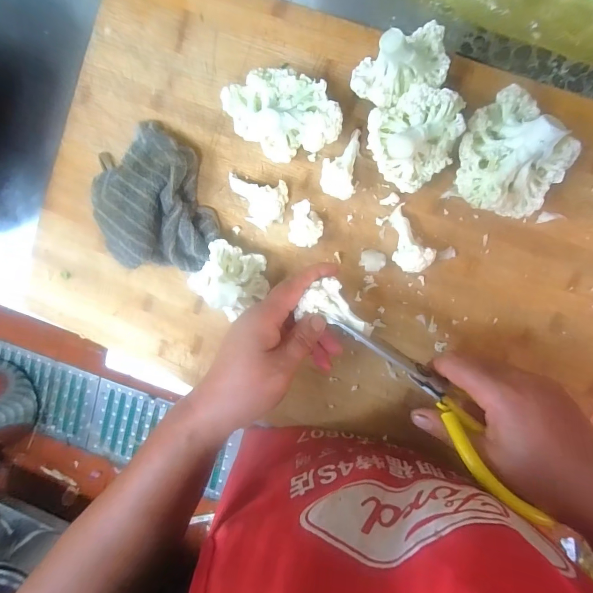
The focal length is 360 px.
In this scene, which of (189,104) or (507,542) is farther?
(189,104)

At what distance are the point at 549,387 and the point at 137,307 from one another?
0.385 m

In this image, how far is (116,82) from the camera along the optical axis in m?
0.380

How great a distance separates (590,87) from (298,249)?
296mm

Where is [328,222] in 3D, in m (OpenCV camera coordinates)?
(0.031, -0.074, 0.357)

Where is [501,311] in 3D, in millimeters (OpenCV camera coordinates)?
(191, 13, 337)

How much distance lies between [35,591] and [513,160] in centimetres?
44.1

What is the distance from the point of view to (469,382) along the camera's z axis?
0.874ft

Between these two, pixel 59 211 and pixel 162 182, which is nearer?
pixel 162 182

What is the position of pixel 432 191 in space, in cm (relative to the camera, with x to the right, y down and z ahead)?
(12.8, -9.9, 33.6)

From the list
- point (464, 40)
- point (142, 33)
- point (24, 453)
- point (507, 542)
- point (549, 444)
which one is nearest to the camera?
point (507, 542)

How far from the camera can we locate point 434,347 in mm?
350

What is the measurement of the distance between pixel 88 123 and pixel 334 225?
0.933 feet

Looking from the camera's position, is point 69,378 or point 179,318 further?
point 69,378

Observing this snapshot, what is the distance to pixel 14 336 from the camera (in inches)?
52.11

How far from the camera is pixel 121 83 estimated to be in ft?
1.247

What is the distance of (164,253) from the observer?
361mm

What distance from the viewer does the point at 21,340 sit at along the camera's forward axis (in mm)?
1338

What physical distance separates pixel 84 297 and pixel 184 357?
132 millimetres

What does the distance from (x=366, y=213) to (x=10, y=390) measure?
1.458 m

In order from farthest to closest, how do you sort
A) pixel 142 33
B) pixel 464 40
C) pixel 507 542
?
pixel 142 33, pixel 464 40, pixel 507 542

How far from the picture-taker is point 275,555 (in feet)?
0.654

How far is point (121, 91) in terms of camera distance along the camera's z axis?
381 millimetres
